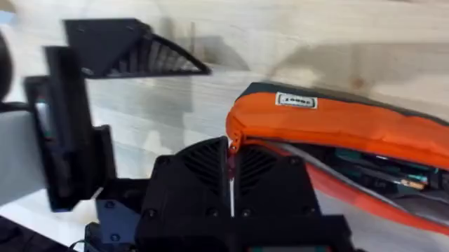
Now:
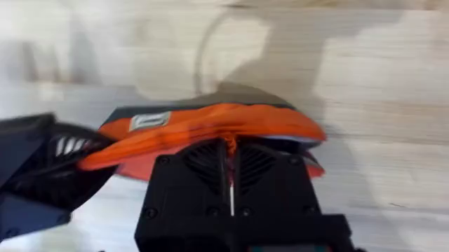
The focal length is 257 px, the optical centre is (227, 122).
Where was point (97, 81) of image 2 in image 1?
[229, 63]
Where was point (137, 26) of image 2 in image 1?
[284, 12]
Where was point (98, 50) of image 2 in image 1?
[238, 32]
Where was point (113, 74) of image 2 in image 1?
[246, 57]
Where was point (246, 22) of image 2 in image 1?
[411, 18]
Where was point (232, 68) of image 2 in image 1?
[382, 65]
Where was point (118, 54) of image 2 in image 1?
[257, 38]
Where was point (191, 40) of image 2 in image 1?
[341, 31]
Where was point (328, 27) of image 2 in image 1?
out of view
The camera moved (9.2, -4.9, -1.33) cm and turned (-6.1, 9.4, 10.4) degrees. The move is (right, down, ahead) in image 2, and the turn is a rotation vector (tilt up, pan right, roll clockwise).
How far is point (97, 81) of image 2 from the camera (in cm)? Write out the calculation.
Match in image 1: (229, 63)
Lens distortion: small
With the camera's turn undone = (229, 63) rotated by (6.1, -9.4, -10.4) degrees = (172, 37)
Disparity in x = 172 − 97 = 75 px
Pixels from centre = 172 − 227 = -55 px
Depth = (focal length × move right − pixels from centre × move ahead) / disparity = (257 × 9.2 − (-55) × (-1.33)) / 75 = (2364.4 − 73.15) / 75 = 2291.25 / 75 = 30.6 cm
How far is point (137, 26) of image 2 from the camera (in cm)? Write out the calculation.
Match in image 1: (284, 12)
Lens distortion: small
With the camera's turn undone = (284, 12) rotated by (6.1, -9.4, -10.4) degrees = (219, -25)
Disparity in x = 219 − 137 = 82 px
Pixels from centre = 219 − 227 = -8 px
Depth = (focal length × move right − pixels from centre × move ahead) / disparity = (257 × 9.2 − (-8) × (-1.33)) / 82 = (2364.4 − 10.64) / 82 = 2353.76 / 82 = 28.7 cm
